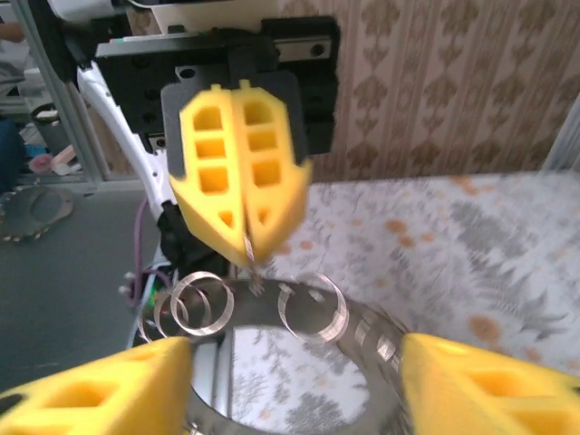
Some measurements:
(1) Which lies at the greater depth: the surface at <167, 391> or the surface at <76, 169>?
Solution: The surface at <76, 169> is deeper.
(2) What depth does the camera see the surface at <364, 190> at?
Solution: 0.698 m.
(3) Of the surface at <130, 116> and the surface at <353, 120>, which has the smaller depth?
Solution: Looks like the surface at <130, 116>.
